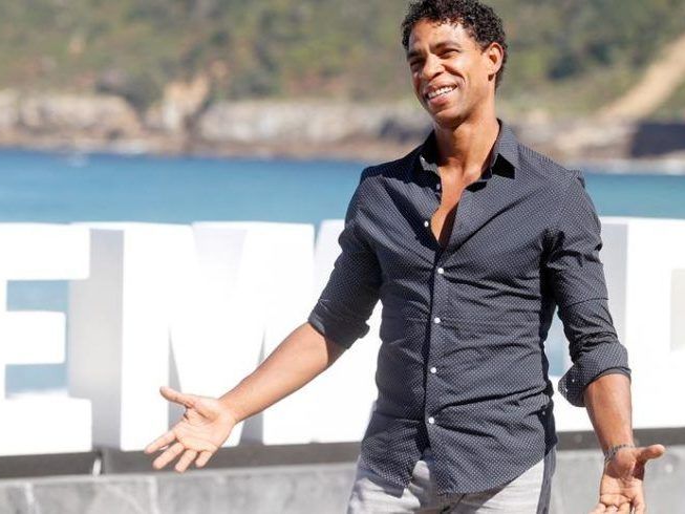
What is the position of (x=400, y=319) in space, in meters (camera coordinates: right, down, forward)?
(0.10, 0.11, 5.58)

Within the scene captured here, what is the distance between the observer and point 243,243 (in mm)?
10667

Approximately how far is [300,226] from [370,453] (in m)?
5.28

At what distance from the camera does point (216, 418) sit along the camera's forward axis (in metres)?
5.61

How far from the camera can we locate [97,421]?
10.5m

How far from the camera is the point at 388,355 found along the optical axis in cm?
562

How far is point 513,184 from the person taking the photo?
5549 millimetres

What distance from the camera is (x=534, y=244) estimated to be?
5.42 metres

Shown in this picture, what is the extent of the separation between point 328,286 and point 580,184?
1.78ft

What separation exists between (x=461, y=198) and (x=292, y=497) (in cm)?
475

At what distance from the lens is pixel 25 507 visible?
9.49 m

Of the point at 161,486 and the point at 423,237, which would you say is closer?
the point at 423,237

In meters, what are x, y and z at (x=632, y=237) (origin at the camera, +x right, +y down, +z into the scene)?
(1.01, -0.07, 11.31)

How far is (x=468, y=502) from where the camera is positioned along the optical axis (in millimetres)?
5459

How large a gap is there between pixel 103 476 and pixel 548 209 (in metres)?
4.49

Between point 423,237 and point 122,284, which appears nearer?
point 423,237

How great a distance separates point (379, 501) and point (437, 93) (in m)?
0.70

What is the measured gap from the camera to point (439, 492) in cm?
543

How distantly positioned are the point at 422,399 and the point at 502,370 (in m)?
0.15

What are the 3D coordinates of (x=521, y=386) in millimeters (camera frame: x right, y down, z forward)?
(303, 219, 5481)

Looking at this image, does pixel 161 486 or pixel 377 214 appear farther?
pixel 161 486
